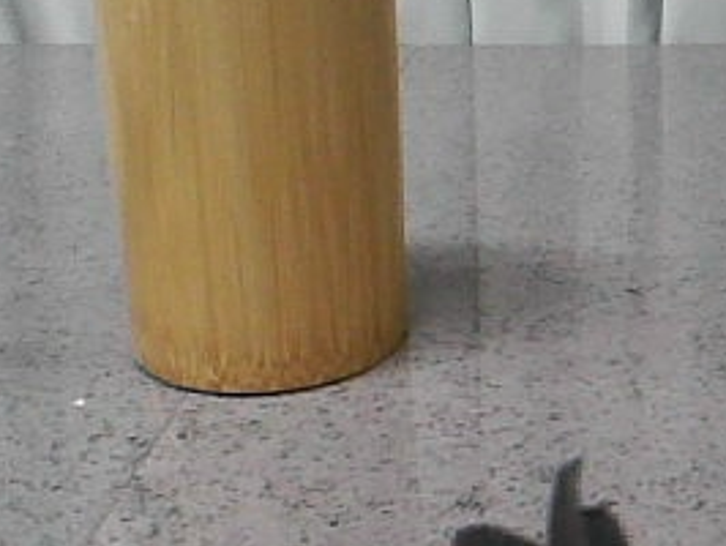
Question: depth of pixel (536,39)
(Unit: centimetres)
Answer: approx. 75.9 cm

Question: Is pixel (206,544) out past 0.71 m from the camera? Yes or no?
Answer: no

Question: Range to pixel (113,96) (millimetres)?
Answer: approx. 354 mm

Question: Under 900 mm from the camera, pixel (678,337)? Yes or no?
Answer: yes

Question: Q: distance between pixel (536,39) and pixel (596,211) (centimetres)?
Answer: approx. 27.9 cm

